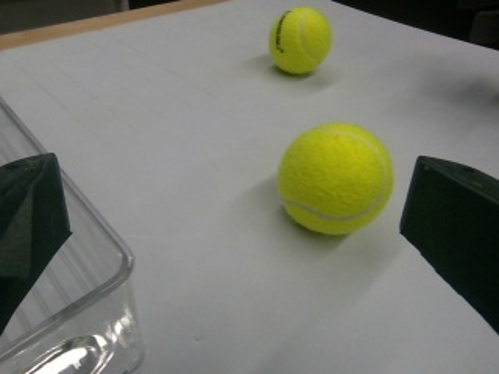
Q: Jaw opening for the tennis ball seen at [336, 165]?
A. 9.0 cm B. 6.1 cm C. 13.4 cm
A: B.
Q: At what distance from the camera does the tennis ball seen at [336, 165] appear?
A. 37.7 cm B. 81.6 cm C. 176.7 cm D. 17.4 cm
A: D.
